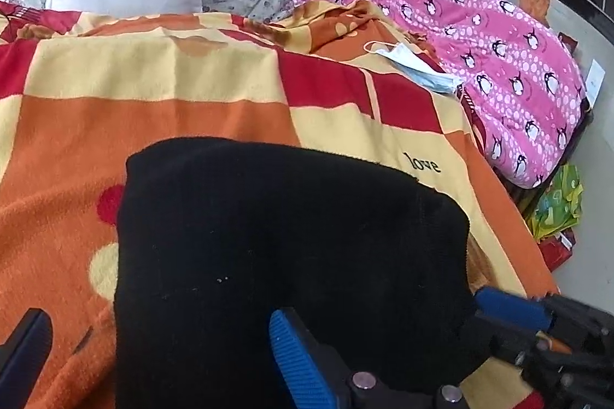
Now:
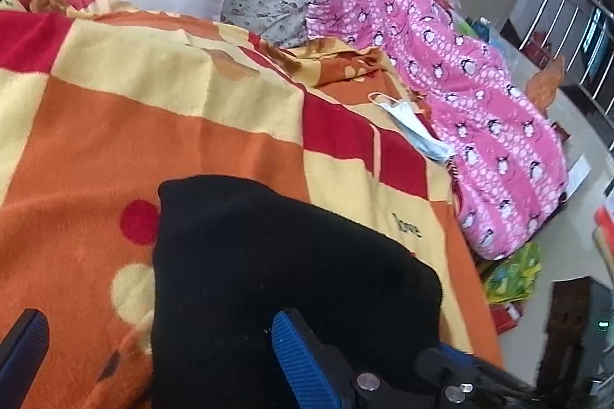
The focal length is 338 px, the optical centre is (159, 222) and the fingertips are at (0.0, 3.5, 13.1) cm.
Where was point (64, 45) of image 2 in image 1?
[32, 65]
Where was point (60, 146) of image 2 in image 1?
[40, 153]
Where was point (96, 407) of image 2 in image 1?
[66, 380]
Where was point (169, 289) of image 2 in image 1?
[126, 254]
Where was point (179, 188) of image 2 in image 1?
[139, 159]
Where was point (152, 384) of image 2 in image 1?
[115, 350]
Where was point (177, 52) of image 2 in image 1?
[139, 44]
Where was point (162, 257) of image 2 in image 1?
[122, 224]
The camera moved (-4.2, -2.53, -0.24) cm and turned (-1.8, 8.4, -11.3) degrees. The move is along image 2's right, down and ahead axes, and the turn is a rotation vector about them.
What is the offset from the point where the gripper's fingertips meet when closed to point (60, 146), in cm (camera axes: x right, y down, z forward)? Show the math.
Match in image 1: (40, 153)
Lens distortion: small
With the camera's turn undone = (40, 153) rotated by (1.8, -8.4, 11.3) degrees = (-2, 108)
Shift in x = -2 - 60 = -62 px
Pixels from centre = -2 - 159 = -161 px
Depth = (focal length * move right - pixels from centre * move ahead) / shift = (338 * (-4.2) - (-161) * (-0.24)) / (-62) = (-1419.6 - 38.64) / (-62) = -1458.24 / (-62) = 23.5 cm
Right of the camera ~ -7.3 cm
Down from the camera ~ -5.6 cm
From the fingertips = (right, down, depth) - fingertips = (-7.3, -5.6, 23.5) - (0.0, 3.5, 13.1) = (-7.3, -9.1, 10.4) cm
Between the fingers? no
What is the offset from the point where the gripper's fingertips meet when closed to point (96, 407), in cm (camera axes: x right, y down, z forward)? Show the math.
Match in image 1: (66, 380)
Lens distortion: significant, but it mostly cancels in the depth
With the camera's turn undone = (66, 380) rotated by (1.8, -8.4, 11.3) degrees = (-18, 349)
Shift in x = -18 - 96 = -114 px
Pixels from centre = -18 - 159 = -177 px
Depth = (focal length * move right - pixels from centre * move ahead) / shift = (338 * (-4.2) - (-177) * (-0.24)) / (-114) = (-1419.6 - 42.48) / (-114) = -1462.08 / (-114) = 12.8 cm
Right of the camera ~ -2.7 cm
Down from the camera ~ 8.0 cm
From the fingertips = (right, down, depth) - fingertips = (-2.7, 8.0, 12.8) - (0.0, 3.5, 13.1) = (-2.7, 4.5, -0.3) cm
Between the fingers? no
